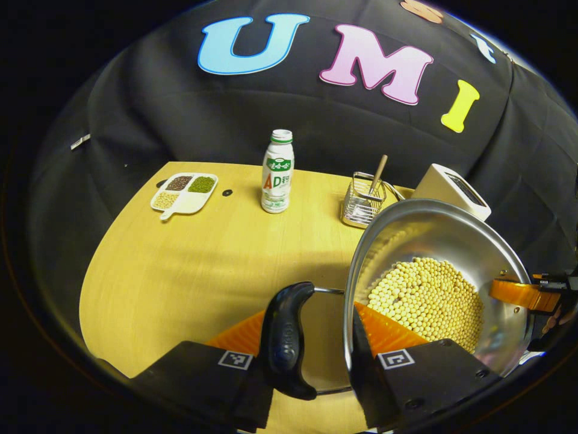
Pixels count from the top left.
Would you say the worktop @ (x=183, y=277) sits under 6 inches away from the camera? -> No
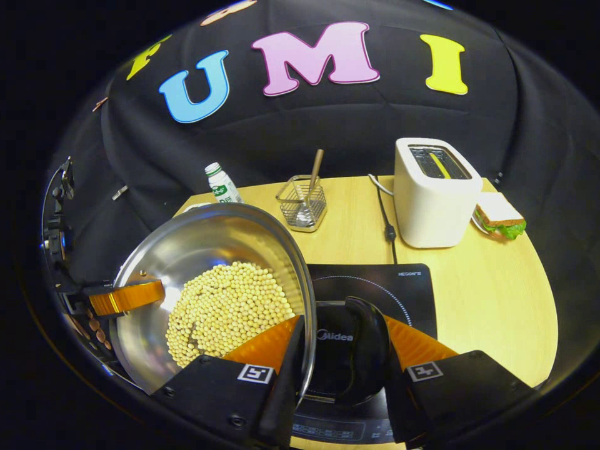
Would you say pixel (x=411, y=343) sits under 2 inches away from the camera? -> No
